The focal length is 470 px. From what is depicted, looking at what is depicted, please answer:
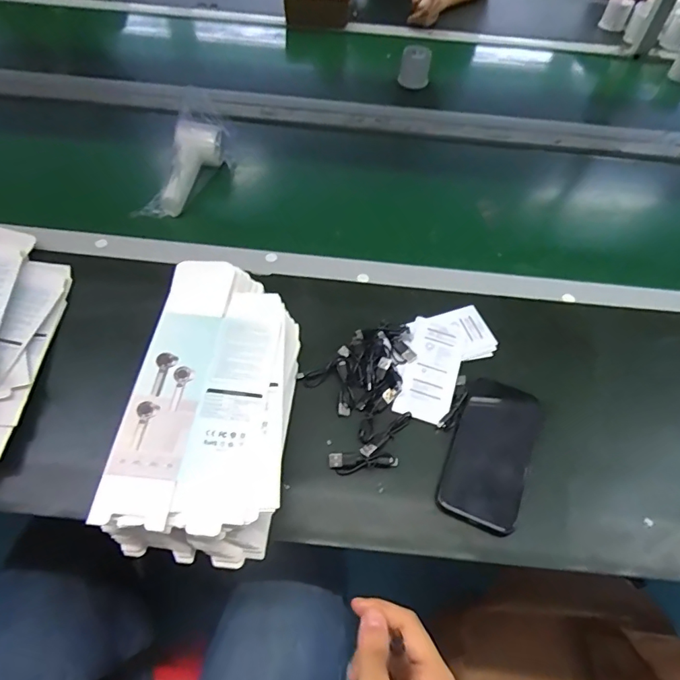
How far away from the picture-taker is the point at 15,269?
0.520 meters

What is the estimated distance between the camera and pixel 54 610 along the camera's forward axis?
1.800 feet

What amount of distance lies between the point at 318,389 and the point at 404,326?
0.121 meters

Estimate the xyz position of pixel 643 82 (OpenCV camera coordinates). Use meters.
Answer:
(0.686, -0.581, 1.066)

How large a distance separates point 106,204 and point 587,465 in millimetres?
1012

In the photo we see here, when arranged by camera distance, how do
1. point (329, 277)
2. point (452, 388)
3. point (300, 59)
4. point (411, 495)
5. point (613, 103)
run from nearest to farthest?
point (411, 495) → point (452, 388) → point (329, 277) → point (300, 59) → point (613, 103)

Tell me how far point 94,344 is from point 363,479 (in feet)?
1.063

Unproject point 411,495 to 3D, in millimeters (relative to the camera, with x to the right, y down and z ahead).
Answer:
(66, 143, 436)

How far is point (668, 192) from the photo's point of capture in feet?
2.749

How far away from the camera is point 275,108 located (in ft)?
2.683

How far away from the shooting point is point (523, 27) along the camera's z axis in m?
1.335

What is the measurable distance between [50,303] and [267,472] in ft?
1.080

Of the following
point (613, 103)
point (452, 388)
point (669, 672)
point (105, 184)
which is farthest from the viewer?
point (613, 103)

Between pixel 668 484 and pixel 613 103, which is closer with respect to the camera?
pixel 668 484

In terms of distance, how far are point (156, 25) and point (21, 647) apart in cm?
123.5

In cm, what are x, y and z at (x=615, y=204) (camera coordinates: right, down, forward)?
(50.0, -24.6, 85.8)

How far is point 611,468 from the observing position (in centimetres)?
46.1

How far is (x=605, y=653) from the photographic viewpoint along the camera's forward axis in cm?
93.1

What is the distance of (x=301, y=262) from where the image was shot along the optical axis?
0.587m

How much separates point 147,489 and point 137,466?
0.021m

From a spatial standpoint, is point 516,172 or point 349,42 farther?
point 349,42

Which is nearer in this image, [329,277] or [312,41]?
[329,277]

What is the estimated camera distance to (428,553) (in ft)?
1.406
